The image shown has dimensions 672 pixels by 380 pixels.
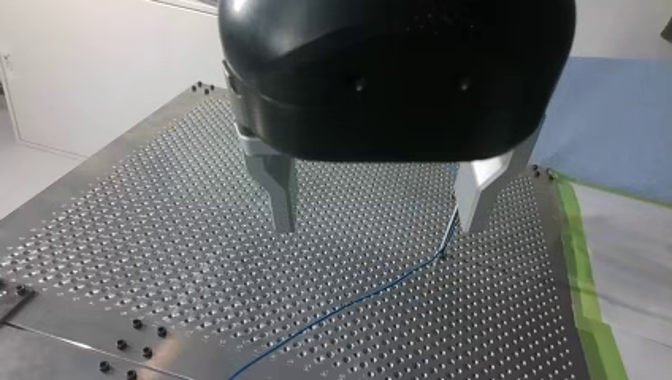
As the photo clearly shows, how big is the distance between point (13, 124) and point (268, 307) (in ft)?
6.05

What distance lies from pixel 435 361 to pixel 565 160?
2.702ft

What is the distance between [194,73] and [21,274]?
1.14m

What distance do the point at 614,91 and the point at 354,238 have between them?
84.1 centimetres

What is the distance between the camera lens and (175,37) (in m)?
1.53

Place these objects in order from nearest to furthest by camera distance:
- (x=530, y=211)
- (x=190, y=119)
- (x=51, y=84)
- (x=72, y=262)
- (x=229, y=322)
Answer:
(x=229, y=322)
(x=72, y=262)
(x=530, y=211)
(x=190, y=119)
(x=51, y=84)

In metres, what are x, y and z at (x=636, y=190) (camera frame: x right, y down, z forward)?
(0.683, -0.033, 1.120)

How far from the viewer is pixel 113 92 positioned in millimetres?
1710

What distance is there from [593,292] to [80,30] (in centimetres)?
167.7

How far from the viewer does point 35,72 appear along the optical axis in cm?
174.3

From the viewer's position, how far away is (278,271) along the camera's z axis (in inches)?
25.75

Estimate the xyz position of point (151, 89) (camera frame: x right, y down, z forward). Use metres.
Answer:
(-0.655, -0.398, 1.663)

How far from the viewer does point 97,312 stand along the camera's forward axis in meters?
0.55

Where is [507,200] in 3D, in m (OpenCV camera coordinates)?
(0.315, -0.009, 0.912)

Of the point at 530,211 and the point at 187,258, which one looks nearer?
the point at 187,258

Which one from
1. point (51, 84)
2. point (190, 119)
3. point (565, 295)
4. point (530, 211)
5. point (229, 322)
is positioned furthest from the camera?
point (51, 84)

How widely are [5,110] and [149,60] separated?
103.4cm

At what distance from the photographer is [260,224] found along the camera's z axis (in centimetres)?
73.2

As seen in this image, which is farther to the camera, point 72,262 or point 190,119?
point 190,119

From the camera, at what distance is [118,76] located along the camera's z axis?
1.67m

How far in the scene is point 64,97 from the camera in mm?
1777

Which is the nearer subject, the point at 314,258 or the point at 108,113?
the point at 314,258

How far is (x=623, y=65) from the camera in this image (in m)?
1.15
